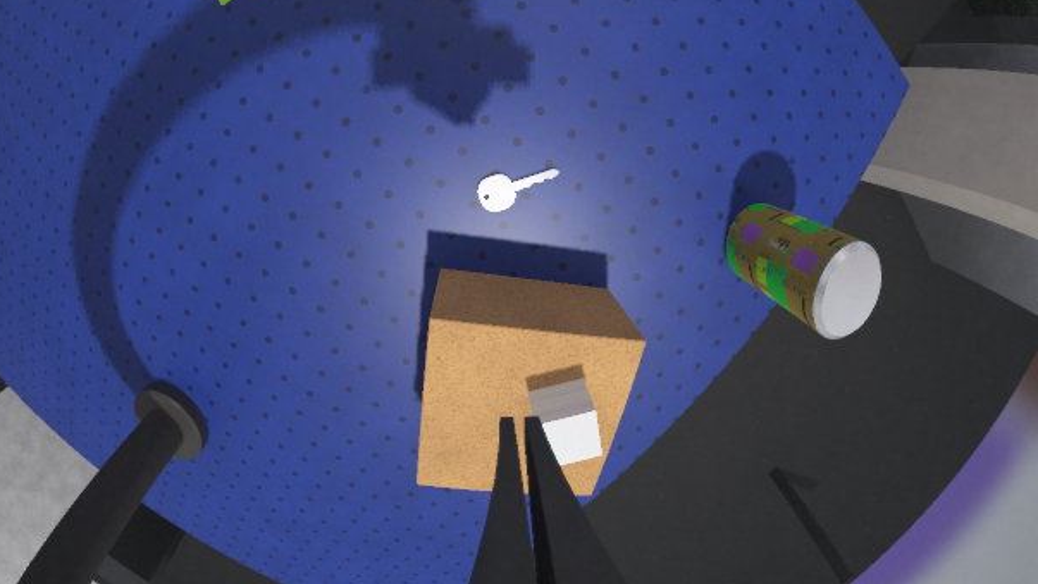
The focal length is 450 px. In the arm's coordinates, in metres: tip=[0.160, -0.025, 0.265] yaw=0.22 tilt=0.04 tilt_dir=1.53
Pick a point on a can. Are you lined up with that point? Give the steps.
Can: pixel (806, 267)
Spot straight below the gripper: (491, 232)
Offset right in the picture ≈ 0.189 m
Offset up in the picture ≈ 0.008 m, ignoring height (the point only appears below the landing spot because of the viewpoint)
Picture right, in the arm's axes = (cos(yaw), sin(yaw)) = (cos(0.22), sin(0.22)) = (0.976, 0.218)
Picture up, in the arm's axes = (-sin(yaw), cos(yaw)) = (-0.218, 0.976)
Move = offset right · picture right + offset up · picture up = 0.189 · (0.976, 0.218) + 0.008 · (-0.218, 0.976) = (0.183, 0.049) m
Goal = tip + move = (0.160, -0.025) + (0.183, 0.049) = (0.343, 0.024) m
Length of the move = √(0.183² + 0.049²) = 0.189 m
Lined up (within 0.02 m)? 0.189 ≥ 0.02, so no
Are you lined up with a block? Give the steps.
Block: pixel (568, 421)
Spot straight below the gripper: (491, 232)
Offset right in the picture ≈ 0.038 m
Offset up in the picture ≈ -0.074 m
Picture right, in the arm's axes = (cos(yaw), sin(yaw)) = (cos(0.22), sin(0.22)) = (0.976, 0.218)
Picture up, in the arm's axes = (-sin(yaw), cos(yaw)) = (-0.218, 0.976)
Move = offset right · picture right + offset up · picture up = 0.038 · (0.976, 0.218) + (-0.074) · (-0.218, 0.976) = (0.053, -0.064) m
Goal = tip + move = (0.160, -0.025) + (0.053, -0.064) = (0.213, -0.089) m
Length of the move = √(0.053² + (-0.064)²) = 0.083 m
Lined up (within 0.02 m)? 0.083 ≥ 0.02, so no
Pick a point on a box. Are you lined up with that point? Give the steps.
Box: pixel (513, 359)
Spot straight below the gripper: (491, 232)
Offset right in the picture ≈ 0.010 m
Offset up in the picture ≈ -0.053 m
Picture right, in the arm's axes = (cos(yaw), sin(yaw)) = (cos(0.22), sin(0.22)) = (0.976, 0.218)
Picture up, in the arm's axes = (-sin(yaw), cos(yaw)) = (-0.218, 0.976)
Move = offset right · picture right + offset up · picture up = 0.010 · (0.976, 0.218) + (-0.053) · (-0.218, 0.976) = (0.021, -0.050) m
Goal = tip + move = (0.160, -0.025) + (0.021, -0.050) = (0.181, -0.075) m
Length of the move = √(0.021² + (-0.050)²) = 0.054 m
Lined up (within 0.02 m)? 0.054 ≥ 0.02, so no
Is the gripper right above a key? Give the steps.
Key: pixel (506, 188)
Spot straight below the gripper: (491, 232)
Offset right in the picture ≈ 0.010 m
Offset up in the picture ≈ 0.032 m
Picture right, in the arm's axes = (cos(yaw), sin(yaw)) = (cos(0.22), sin(0.22)) = (0.976, 0.218)
Picture up, in the arm's axes = (-sin(yaw), cos(yaw)) = (-0.218, 0.976)
Move = offset right · picture right + offset up · picture up = 0.010 · (0.976, 0.218) + 0.032 · (-0.218, 0.976) = (0.003, 0.033) m
Goal = tip + move = (0.160, -0.025) + (0.003, 0.033) = (0.163, 0.008) m
Length of the move = √(0.003² + 0.033²) = 0.033 m
Lined up (within 0.02 m)? 0.033 ≥ 0.02, so no
